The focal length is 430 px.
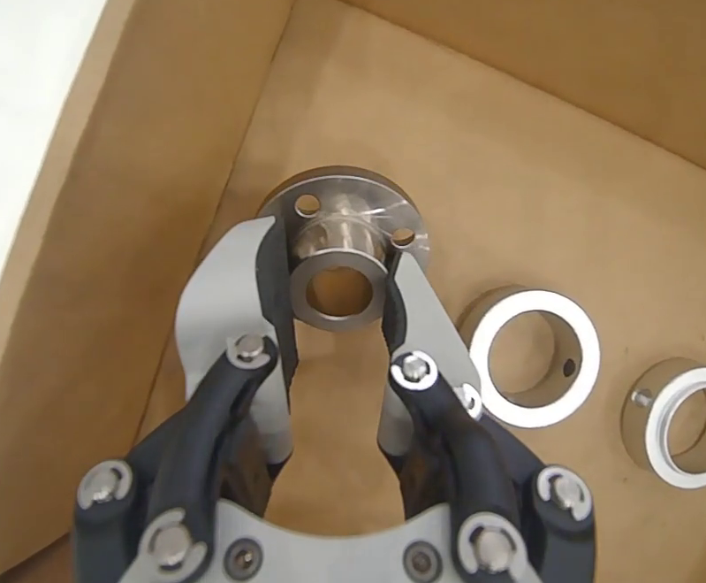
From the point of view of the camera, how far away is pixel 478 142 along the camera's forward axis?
0.160 m

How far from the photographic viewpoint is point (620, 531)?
18.1cm

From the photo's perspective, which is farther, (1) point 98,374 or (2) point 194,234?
(2) point 194,234

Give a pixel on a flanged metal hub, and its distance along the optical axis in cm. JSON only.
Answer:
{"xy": [347, 190], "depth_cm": 12.3}

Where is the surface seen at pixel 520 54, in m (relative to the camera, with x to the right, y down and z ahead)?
(0.060, -0.085, 0.147)

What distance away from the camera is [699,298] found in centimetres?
17.5

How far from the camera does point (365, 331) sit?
16.2 centimetres

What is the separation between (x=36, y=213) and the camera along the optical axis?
8.5cm

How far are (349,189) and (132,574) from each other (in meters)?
0.100

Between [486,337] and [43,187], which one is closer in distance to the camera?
[43,187]

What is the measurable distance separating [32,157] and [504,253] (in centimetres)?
18.5

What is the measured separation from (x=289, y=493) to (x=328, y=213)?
0.111 m

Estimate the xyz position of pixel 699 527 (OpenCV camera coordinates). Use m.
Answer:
(0.151, 0.103, 0.185)

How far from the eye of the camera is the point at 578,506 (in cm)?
7.3

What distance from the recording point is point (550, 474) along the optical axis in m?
0.077

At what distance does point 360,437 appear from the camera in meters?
0.166

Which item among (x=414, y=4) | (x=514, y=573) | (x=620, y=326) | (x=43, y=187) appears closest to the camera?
(x=514, y=573)

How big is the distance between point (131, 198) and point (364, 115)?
0.292 ft
